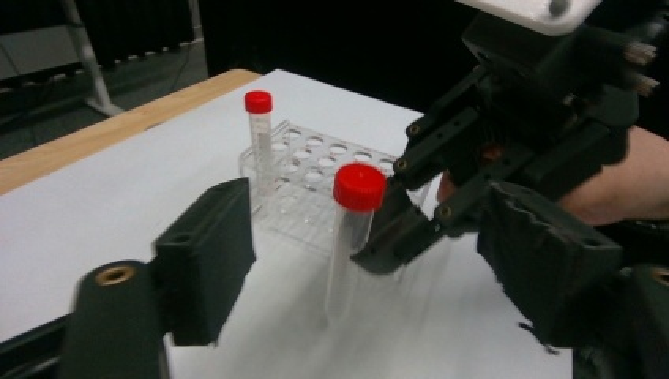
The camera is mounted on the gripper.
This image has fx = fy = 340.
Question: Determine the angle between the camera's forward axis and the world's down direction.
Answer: 51°.

